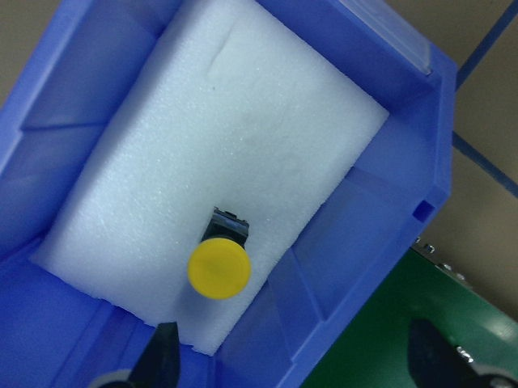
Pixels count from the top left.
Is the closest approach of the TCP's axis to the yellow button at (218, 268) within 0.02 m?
no
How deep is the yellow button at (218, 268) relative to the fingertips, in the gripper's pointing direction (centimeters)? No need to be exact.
approx. 6 cm
